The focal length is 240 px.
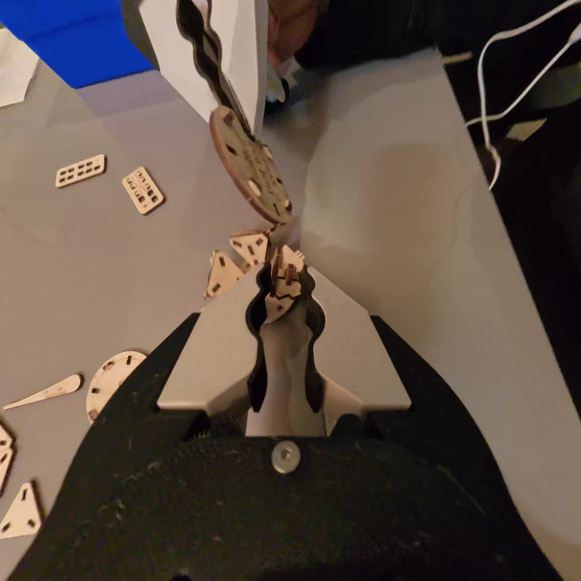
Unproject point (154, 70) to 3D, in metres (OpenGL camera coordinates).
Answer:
(-0.162, 0.261, -0.289)

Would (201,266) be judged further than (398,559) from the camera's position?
Yes

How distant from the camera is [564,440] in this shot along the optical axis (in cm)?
12.1

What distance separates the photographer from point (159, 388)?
67 mm

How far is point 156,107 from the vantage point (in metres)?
0.266

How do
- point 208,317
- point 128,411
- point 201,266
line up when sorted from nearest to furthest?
point 128,411 → point 208,317 → point 201,266

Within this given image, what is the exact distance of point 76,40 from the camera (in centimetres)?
25.8

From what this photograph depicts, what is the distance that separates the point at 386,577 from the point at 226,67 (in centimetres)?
16.0

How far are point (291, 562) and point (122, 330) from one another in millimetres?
192

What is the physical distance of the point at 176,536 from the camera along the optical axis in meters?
0.040

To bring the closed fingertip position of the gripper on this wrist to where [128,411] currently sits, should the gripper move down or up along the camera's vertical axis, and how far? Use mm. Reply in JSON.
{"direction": "down", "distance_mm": 45}

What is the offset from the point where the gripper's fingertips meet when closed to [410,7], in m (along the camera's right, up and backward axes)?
(0.094, 0.206, -0.037)

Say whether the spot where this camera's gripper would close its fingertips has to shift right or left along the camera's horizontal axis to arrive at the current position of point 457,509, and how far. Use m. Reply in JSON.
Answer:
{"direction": "right", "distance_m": 0.030}

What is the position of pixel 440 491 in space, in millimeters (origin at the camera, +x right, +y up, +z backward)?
(28, -38, -45)

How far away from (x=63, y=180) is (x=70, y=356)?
0.188m

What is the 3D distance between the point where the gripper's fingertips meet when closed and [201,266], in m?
0.079

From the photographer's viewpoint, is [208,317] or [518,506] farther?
[518,506]

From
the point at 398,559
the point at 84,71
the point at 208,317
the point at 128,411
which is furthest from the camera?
the point at 84,71

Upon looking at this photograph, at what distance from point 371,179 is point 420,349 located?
13.1 cm

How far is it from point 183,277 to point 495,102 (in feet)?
1.056

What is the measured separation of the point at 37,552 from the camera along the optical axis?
0.136ft

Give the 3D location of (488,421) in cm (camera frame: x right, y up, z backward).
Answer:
(10.5, -6.9, -12.9)

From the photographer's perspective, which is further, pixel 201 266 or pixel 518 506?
pixel 201 266

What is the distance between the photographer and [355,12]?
0.632ft

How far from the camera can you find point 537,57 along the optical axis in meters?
0.210

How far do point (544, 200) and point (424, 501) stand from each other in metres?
0.212

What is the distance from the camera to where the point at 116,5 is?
0.235 metres
